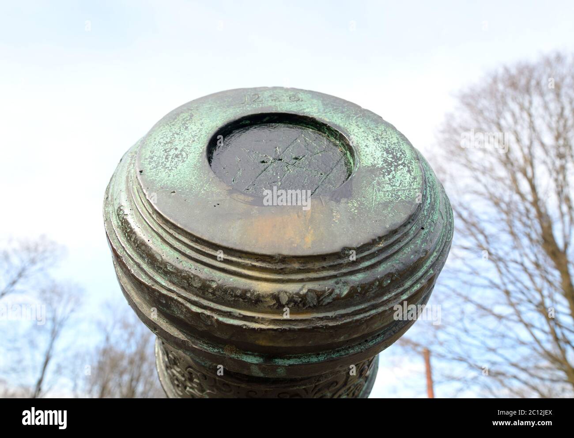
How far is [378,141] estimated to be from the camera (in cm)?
238

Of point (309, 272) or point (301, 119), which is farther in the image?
point (301, 119)

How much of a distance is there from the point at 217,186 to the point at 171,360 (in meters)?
1.18

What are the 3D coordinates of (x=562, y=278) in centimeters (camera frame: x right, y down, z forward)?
(464, 100, 781)

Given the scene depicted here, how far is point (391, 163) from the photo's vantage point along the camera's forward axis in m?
2.23

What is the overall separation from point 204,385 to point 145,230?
3.33 ft

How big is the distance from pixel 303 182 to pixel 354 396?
4.63 ft

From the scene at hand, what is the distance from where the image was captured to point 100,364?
12344 mm

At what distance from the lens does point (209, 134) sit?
2322 mm

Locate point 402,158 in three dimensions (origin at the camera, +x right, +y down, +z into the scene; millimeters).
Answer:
(566, -299, 2285)

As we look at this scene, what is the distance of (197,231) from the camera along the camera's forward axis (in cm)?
181

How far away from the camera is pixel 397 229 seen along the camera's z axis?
6.28 ft

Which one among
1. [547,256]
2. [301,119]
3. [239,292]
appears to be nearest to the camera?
[239,292]

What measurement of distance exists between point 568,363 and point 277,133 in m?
6.96

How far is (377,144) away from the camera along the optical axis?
2350 millimetres

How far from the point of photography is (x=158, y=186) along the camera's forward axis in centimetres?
202

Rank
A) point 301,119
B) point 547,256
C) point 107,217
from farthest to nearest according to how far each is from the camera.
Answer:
1. point 547,256
2. point 301,119
3. point 107,217

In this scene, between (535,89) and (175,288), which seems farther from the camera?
(535,89)

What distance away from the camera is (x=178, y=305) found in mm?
1799

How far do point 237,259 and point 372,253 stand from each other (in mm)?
532

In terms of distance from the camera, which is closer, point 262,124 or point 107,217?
point 107,217

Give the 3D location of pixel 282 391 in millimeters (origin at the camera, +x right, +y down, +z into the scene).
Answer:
(-20, 843, 2262)
